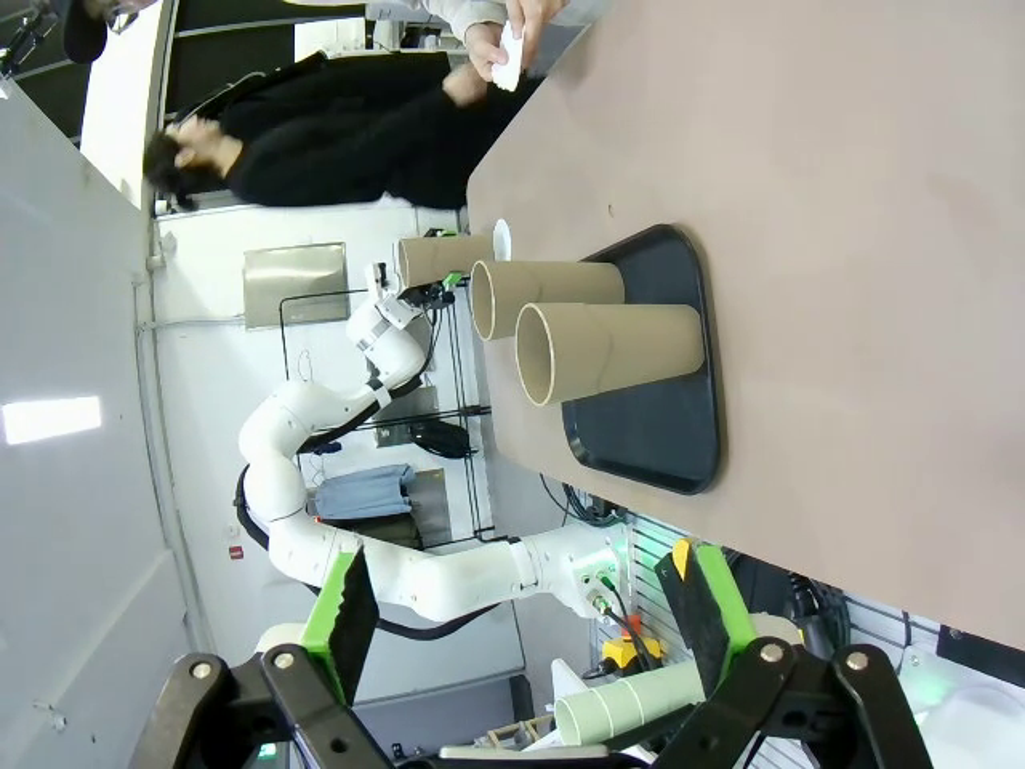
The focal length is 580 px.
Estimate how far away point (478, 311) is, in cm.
64.8
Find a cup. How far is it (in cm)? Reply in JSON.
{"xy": [578, 351], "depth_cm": 45.1}
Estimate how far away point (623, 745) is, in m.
0.66
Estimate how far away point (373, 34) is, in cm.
293.4
